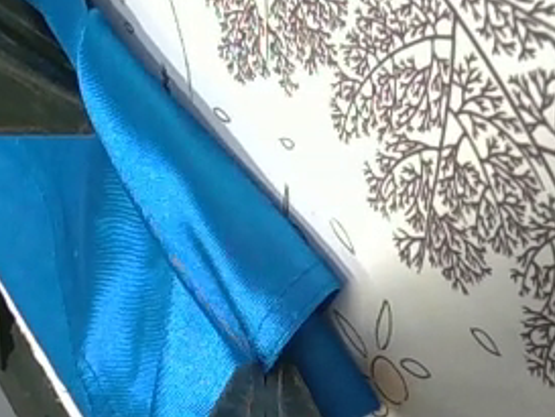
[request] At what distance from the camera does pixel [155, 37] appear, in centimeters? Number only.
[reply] 17.3
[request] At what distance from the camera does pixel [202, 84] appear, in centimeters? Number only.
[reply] 16.4
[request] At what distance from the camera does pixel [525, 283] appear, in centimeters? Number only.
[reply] 10.8
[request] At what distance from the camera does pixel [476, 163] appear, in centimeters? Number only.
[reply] 10.9
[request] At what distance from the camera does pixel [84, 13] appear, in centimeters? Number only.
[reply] 18.0
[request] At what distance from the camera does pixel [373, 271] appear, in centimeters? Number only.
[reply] 13.6
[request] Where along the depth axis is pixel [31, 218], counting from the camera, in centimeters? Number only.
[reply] 23.1
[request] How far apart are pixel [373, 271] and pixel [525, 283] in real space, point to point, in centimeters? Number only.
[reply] 3.3
